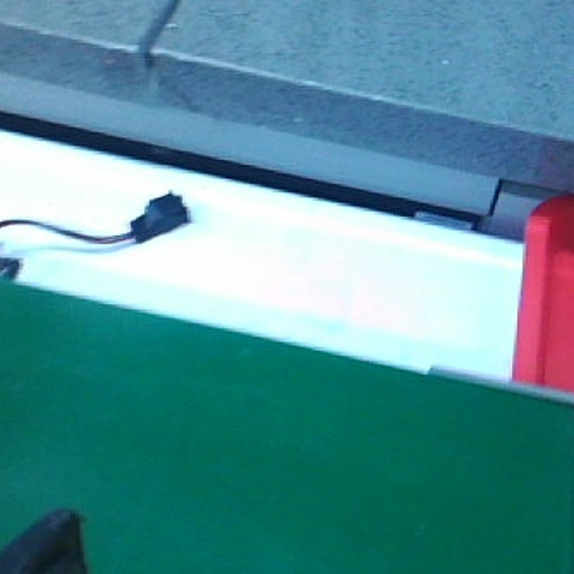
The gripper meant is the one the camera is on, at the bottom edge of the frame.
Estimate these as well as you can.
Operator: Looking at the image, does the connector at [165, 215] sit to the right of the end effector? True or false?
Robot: False.
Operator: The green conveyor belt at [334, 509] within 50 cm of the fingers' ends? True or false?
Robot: True.
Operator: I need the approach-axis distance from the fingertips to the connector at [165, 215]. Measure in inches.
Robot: Approximately 17.0 in.
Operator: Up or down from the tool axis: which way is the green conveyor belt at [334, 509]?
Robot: Down.
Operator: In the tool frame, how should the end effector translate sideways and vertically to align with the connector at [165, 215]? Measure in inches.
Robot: 4.3 in to the left, 1.9 in down.
